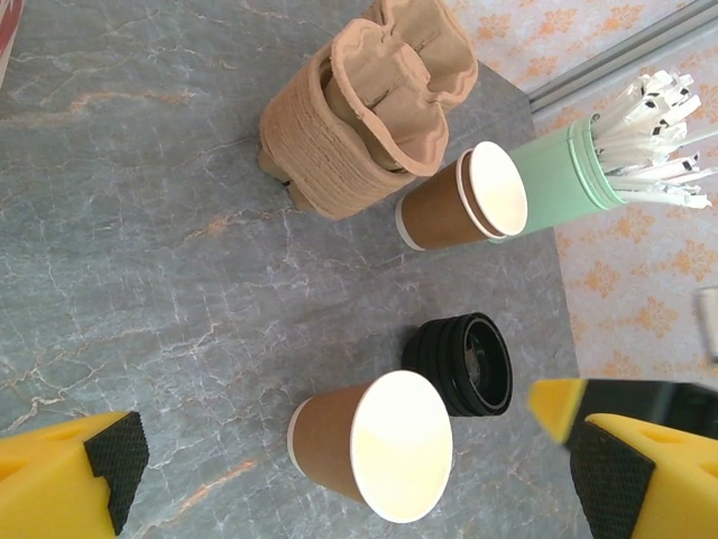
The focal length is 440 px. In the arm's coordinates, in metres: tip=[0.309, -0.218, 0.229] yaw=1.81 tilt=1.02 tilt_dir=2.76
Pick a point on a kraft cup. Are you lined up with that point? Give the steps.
Kraft cup: at (373, 442)
Where the gripper would land, going straight down: (101, 423)
Gap right in the image ~ 0.123 m
Gap up in the image ~ -0.011 m
Image right, in the arm's axes = (cos(yaw), sin(yaw)) = (cos(1.81), sin(1.81)) = (-0.237, 0.972)
Image up, in the arm's axes = (-sin(yaw), cos(yaw)) = (-0.972, -0.237)
Move = gap right * image right + gap up * image up = 0.123 * (-0.237, 0.972) + (-0.011) * (-0.972, -0.237) = (-0.018, 0.122) m
New position = tip + move = (0.309, -0.218) + (-0.018, 0.122) = (0.291, -0.096) m
Distance to move = sqrt((-0.018)**2 + 0.122**2) = 0.123 m
Lined up (within 0.02 m)? 0.123 >= 0.02, so no
